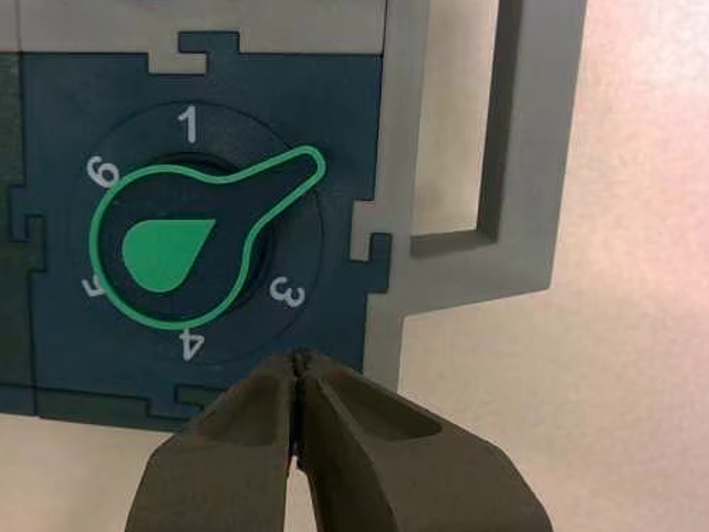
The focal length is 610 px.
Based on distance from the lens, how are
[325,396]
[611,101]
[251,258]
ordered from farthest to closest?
[611,101]
[251,258]
[325,396]

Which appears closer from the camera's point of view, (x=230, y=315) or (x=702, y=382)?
(x=230, y=315)

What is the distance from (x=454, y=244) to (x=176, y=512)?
117 millimetres

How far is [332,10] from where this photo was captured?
0.15 m

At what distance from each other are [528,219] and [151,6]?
113 millimetres

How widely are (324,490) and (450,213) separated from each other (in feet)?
0.52

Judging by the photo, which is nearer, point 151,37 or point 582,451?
point 151,37

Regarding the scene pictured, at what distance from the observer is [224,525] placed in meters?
0.07

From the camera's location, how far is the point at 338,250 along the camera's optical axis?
0.17 m

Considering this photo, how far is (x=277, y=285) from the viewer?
16.6 centimetres

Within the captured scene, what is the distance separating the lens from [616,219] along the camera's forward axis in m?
0.25

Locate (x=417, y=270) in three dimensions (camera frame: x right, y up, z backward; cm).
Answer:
(1.6, -0.1, -16.6)

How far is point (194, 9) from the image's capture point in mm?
152

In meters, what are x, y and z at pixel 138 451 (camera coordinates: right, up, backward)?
(-0.101, -0.087, -0.269)

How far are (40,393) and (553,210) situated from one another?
15.6 cm

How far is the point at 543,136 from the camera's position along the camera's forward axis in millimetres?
159

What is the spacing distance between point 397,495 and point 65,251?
130 mm

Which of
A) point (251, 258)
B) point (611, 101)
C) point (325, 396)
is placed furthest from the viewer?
point (611, 101)

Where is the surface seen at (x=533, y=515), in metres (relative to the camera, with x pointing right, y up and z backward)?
(0.021, -0.030, -0.076)

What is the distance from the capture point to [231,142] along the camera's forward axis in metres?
0.16

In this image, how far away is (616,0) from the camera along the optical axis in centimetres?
23.8

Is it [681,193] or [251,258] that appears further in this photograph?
[681,193]

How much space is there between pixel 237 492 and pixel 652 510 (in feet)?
0.84
